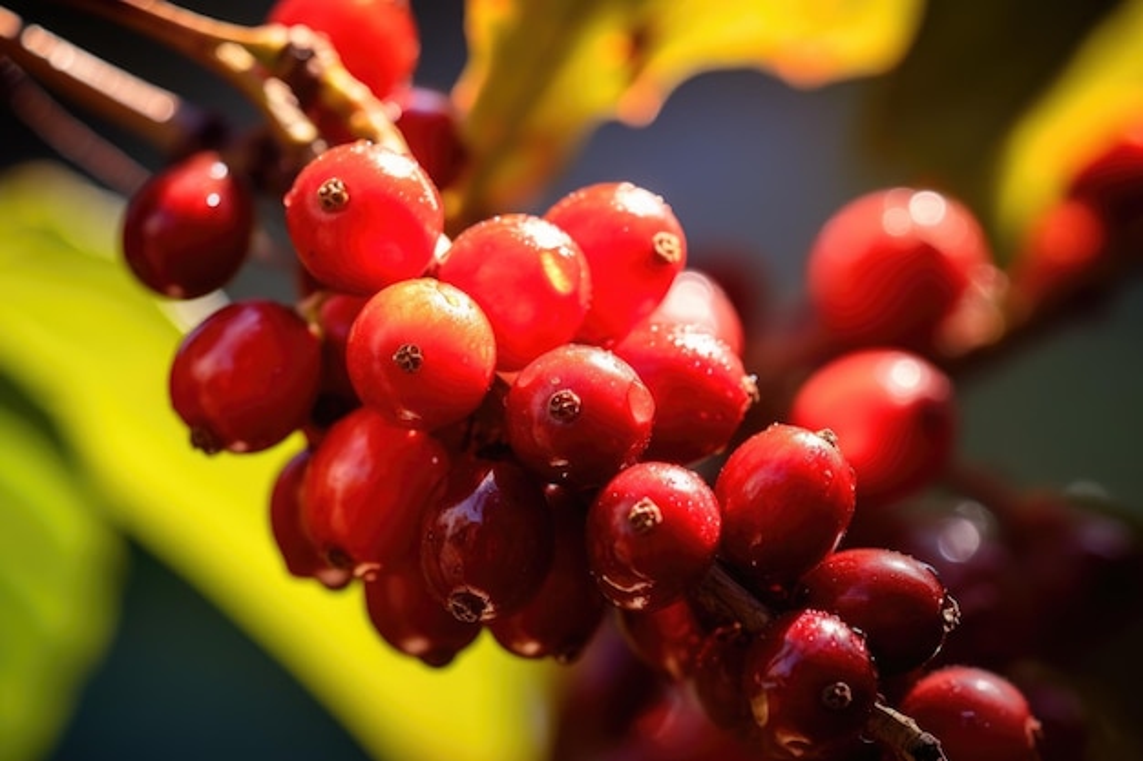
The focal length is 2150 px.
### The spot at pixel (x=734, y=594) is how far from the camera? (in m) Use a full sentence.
The spot at pixel (x=734, y=594) is at a depth of 0.120 m.

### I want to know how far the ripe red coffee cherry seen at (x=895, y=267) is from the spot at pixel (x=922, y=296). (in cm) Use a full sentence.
Measured in 3D, the distance from the ripe red coffee cherry seen at (x=895, y=267) to the spot at pixel (x=922, y=296) is 0.3 cm.

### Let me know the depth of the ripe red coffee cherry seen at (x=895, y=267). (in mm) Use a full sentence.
The ripe red coffee cherry seen at (x=895, y=267) has a depth from the camera of 163 mm.

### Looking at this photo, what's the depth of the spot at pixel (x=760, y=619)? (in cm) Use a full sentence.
The z-distance from the camera to the spot at pixel (x=760, y=619) is 11.9 cm.

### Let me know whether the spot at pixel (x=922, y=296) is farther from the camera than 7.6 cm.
yes

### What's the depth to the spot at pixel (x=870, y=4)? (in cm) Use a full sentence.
From the lens, the spot at pixel (x=870, y=4) is about 16.5 cm away.

